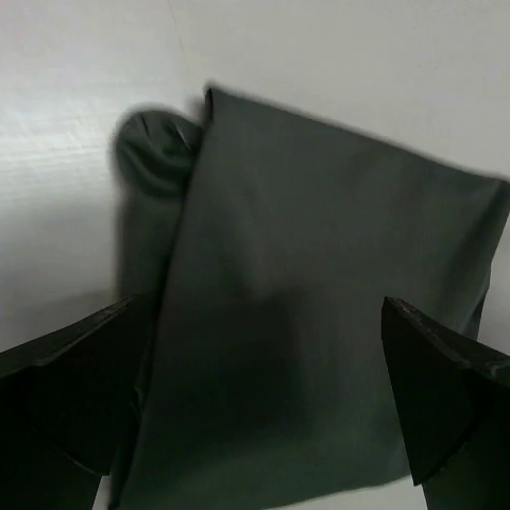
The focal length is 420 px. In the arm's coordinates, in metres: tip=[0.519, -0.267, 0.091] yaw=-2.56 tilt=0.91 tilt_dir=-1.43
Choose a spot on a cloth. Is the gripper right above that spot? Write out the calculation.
Cloth: at (315, 220)
Where the gripper would land: (210, 285)
Offset right in the picture ≈ 0.061 m
Offset up in the picture ≈ 0.031 m
Picture right, in the arm's axes = (cos(yaw), sin(yaw)) = (cos(-2.56), sin(-2.56)) = (-0.836, -0.549)
Picture up, in the arm's axes = (-sin(yaw), cos(yaw)) = (0.549, -0.836)
Move = offset right · picture right + offset up · picture up = 0.061 · (-0.836, -0.549) + 0.031 · (0.549, -0.836) = (-0.034, -0.059) m
New position = tip + move = (0.519, -0.267) + (-0.034, -0.059) = (0.485, -0.326) m
Length of the move = √((-0.034)² + (-0.059)²) = 0.068 m
Lined up (within 0.02 m)? 0.068 ≥ 0.02, so no
